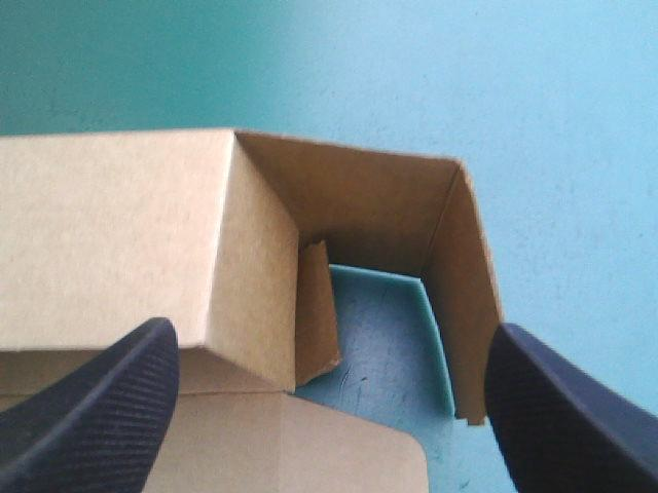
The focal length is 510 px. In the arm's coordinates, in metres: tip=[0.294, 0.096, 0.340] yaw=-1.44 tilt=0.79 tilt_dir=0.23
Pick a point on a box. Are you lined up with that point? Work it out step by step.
Box: pixel (278, 200)
Going straight down, the gripper lands at: (360, 419)
Offset right in the image: about -0.045 m
Offset up in the image: about 0.113 m
Image right, in the arm's axes = (cos(yaw), sin(yaw)) = (cos(-1.44), sin(-1.44)) = (0.130, -0.991)
Image up, in the arm's axes = (-sin(yaw), cos(yaw)) = (0.991, 0.130)
Move = offset right * image right + offset up * image up = -0.045 * (0.130, -0.991) + 0.113 * (0.991, 0.130) = (0.106, 0.059) m
New position = tip + move = (0.294, 0.096) + (0.106, 0.059) = (0.400, 0.155) m
Length of the move = sqrt(0.106^2 + 0.059^2) = 0.121 m
Lined up (within 0.02 m)? 0.121 >= 0.02, so no
